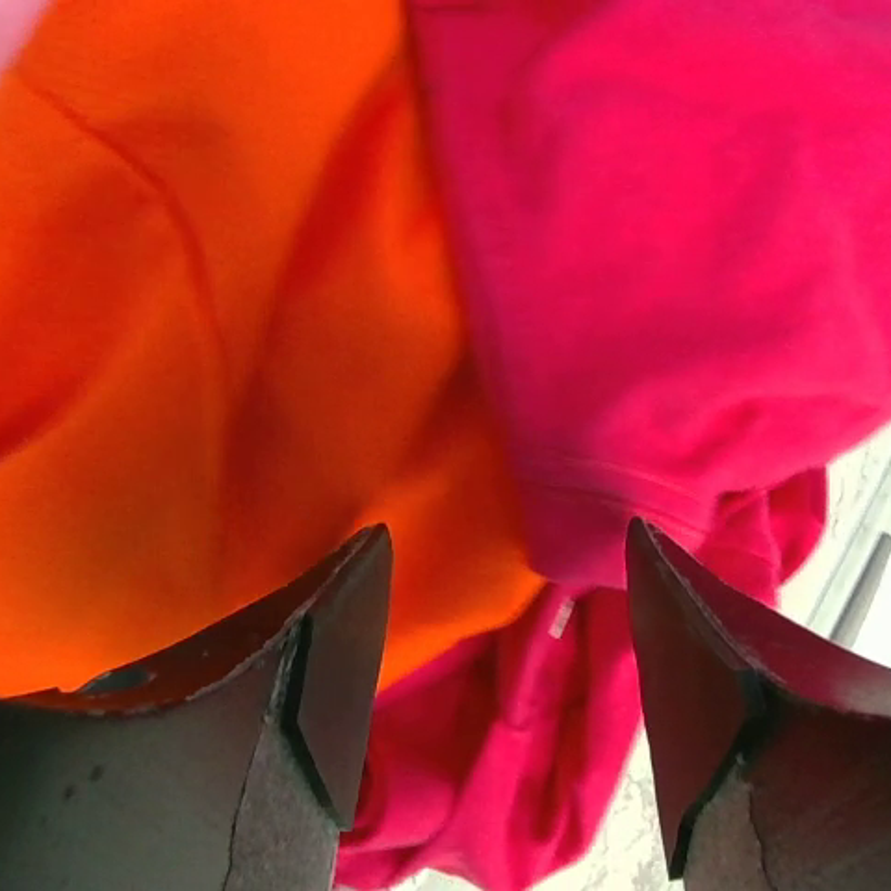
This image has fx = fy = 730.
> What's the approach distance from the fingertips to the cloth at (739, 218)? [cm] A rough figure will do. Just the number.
5
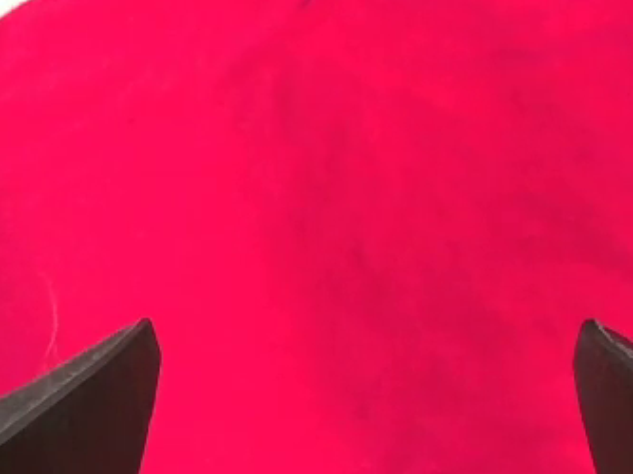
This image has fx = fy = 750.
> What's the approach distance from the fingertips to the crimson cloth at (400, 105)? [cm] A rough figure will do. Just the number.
19
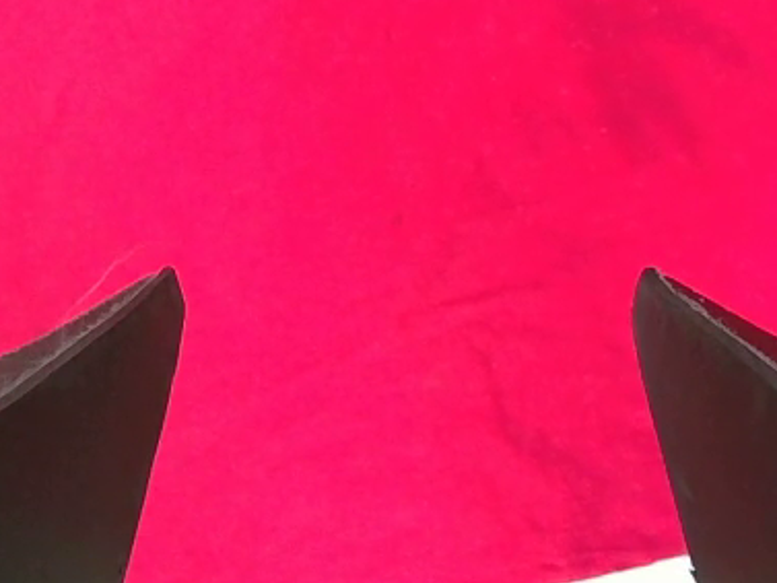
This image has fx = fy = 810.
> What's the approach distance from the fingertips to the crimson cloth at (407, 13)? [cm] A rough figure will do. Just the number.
17
